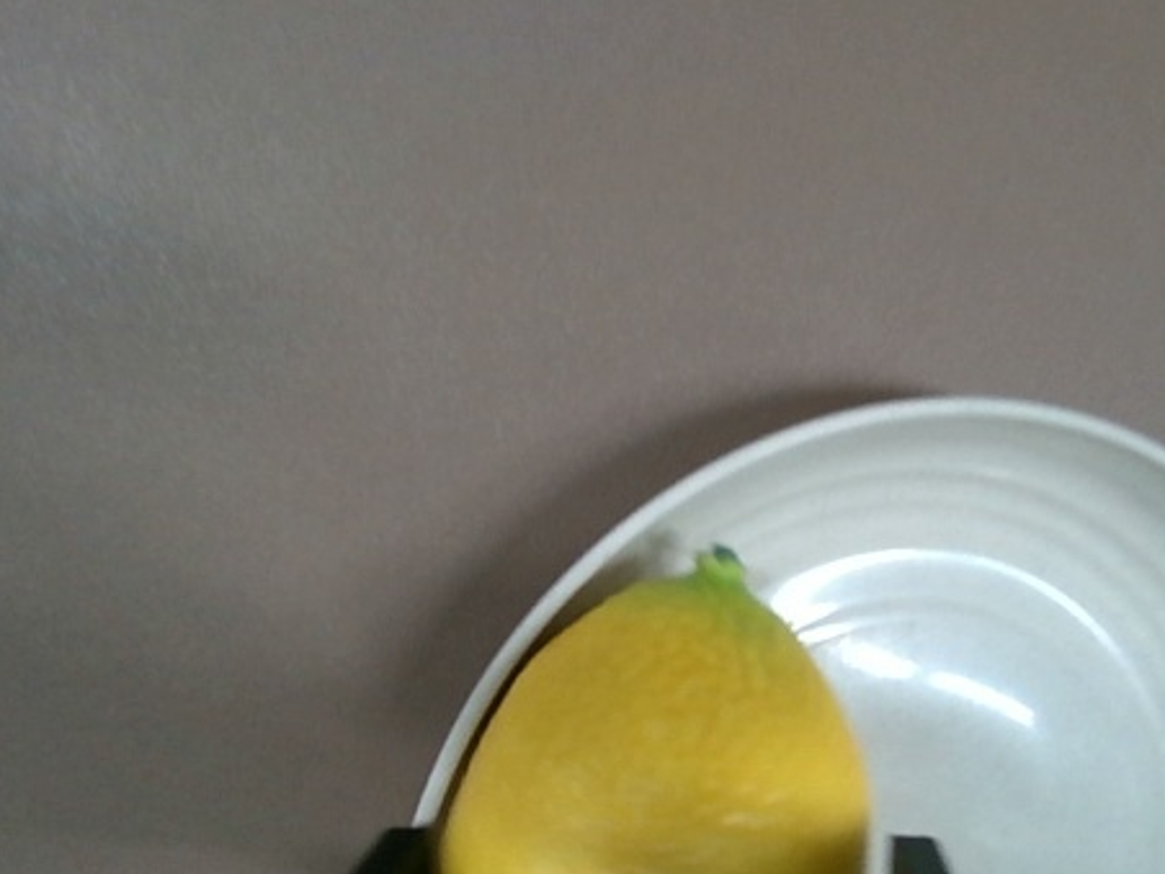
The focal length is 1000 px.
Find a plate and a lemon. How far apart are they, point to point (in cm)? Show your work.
Plate: at (1086, 666), depth ≈ 19.7 cm
Lemon: at (650, 849), depth ≈ 12.9 cm
Offset across the image ≈ 8.2 cm
Depth offset = 19.7 - 12.9 = 6.8 cm
Straight-line distance = √(offset across the image² + depth offset²) = √(8.2² + 6.8²) = 10.7 cm
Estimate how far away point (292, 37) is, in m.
0.157
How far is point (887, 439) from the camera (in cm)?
17.5
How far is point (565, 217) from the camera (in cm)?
17.1
